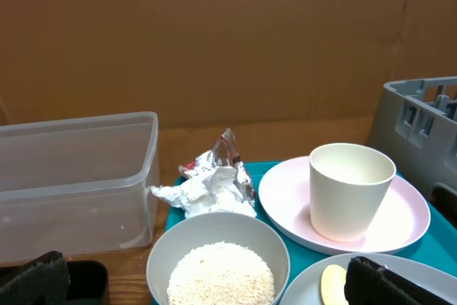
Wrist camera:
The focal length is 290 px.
the white cup at (349, 189) lateral position vs fingertips: right: 12.6 centimeters
fingertip-to-bowl at (211, 299) distance: 18.1 centimeters
fingertip approach offset of the white cup at (349, 189): 15.1 centimeters
